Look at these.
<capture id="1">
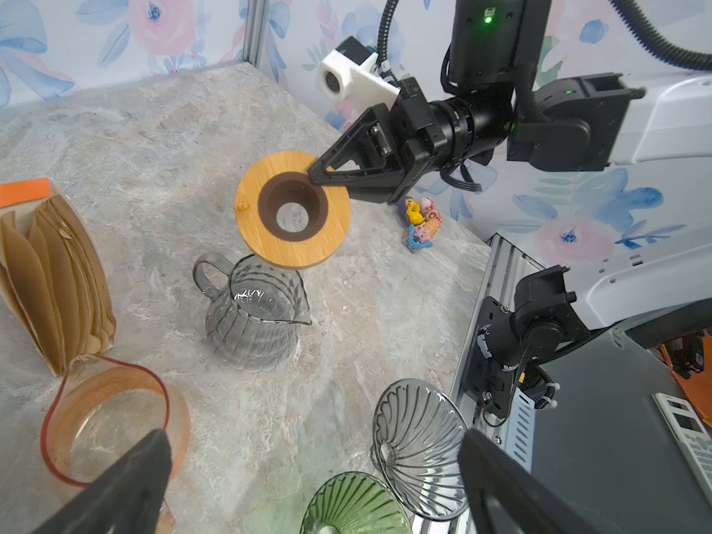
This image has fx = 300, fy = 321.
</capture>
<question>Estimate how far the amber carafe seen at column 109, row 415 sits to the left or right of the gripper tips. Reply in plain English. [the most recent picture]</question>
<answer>Approximately 19.3 cm to the left.</answer>
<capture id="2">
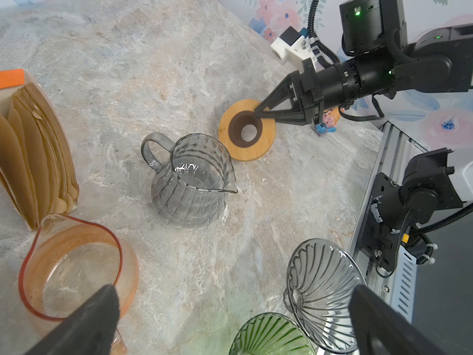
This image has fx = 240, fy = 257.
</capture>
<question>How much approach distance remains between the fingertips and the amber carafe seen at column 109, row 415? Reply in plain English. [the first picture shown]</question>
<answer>Looks like 13.6 cm.</answer>
